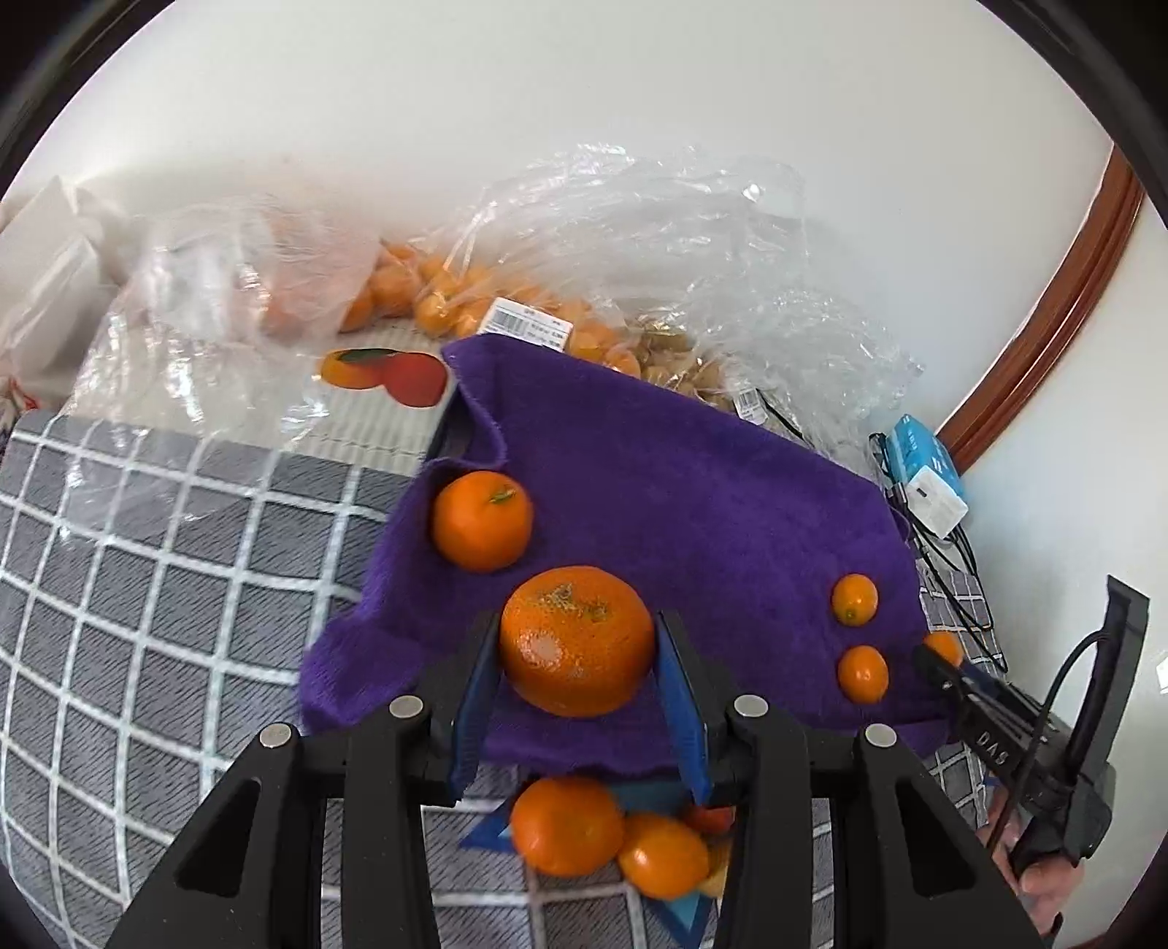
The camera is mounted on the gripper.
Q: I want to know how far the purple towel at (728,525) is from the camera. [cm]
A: 26.3 cm
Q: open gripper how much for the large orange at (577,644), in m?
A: 0.038 m
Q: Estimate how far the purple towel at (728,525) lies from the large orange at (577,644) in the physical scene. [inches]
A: 7.5 in
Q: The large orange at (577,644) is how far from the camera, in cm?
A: 9.9 cm
